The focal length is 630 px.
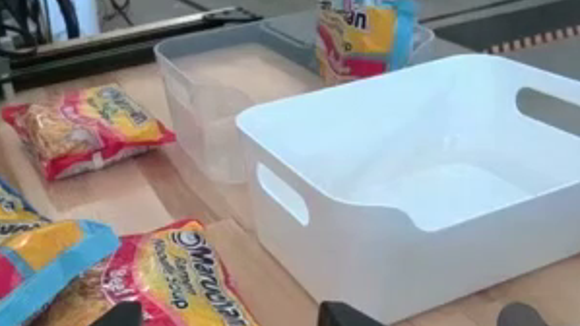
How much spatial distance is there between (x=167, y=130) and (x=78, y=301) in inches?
10.09

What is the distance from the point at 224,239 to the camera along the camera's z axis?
1.320 ft

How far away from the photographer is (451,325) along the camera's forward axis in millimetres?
337

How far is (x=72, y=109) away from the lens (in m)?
0.536

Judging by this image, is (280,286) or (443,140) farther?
(443,140)

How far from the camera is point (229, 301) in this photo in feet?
0.985

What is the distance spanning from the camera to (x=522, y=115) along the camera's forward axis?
0.445 m

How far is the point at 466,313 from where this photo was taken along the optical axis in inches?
13.61

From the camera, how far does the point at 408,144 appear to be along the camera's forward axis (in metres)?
0.478

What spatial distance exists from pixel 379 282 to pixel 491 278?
7.6 centimetres

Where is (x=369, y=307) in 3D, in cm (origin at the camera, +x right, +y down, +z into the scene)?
(4.0, 7.5, 33.2)

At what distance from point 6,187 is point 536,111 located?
0.359 meters

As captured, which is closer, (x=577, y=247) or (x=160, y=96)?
(x=577, y=247)

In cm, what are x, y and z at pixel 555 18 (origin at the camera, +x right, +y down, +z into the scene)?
(128.6, -70.3, 348.1)

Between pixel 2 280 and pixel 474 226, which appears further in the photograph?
pixel 474 226

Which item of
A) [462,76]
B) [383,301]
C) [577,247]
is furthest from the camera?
[462,76]

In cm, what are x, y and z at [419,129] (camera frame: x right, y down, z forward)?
(9.0, -2.3, 47.9)

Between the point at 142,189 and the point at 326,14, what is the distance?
0.212 meters

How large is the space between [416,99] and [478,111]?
4.4cm

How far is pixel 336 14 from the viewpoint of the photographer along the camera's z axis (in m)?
0.524

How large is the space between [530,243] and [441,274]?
2.37 inches

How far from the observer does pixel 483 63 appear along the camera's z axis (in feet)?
1.515

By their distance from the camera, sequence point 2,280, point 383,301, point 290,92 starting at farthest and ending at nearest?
point 290,92 > point 383,301 > point 2,280
